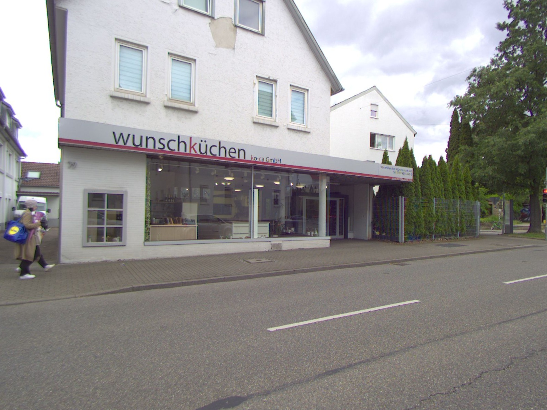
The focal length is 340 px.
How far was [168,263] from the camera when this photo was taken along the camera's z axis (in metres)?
8.85

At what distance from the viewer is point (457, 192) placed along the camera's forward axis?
18900 millimetres

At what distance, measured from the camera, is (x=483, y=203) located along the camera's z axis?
45.1 metres

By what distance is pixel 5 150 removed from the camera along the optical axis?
25708 mm

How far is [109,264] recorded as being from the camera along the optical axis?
865cm

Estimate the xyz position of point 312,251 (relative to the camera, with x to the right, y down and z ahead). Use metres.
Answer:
(1.36, 1.52, 11.53)

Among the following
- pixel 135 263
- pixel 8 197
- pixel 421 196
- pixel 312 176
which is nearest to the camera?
pixel 135 263

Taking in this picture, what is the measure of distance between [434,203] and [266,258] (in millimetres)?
11518

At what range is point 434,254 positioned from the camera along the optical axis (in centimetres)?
1218

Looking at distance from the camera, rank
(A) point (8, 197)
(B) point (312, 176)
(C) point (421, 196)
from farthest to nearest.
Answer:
(A) point (8, 197) > (C) point (421, 196) > (B) point (312, 176)

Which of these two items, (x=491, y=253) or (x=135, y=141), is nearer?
(x=135, y=141)

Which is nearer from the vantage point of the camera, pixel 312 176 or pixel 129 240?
pixel 129 240

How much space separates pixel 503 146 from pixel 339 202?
1100 cm

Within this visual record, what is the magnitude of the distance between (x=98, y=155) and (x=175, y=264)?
3579 mm

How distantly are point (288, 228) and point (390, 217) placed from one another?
5.25 metres

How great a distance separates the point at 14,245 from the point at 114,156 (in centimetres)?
328

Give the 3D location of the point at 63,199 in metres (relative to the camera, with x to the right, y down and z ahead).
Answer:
(-5.46, -0.15, 8.81)

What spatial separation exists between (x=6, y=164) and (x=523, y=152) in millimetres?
37231

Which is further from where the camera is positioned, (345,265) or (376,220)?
(376,220)

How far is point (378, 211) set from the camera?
17.2 meters

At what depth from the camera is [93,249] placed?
9161 mm

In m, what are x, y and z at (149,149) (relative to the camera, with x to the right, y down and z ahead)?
(-3.46, -1.49, 9.47)

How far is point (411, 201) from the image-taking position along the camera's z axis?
645 inches
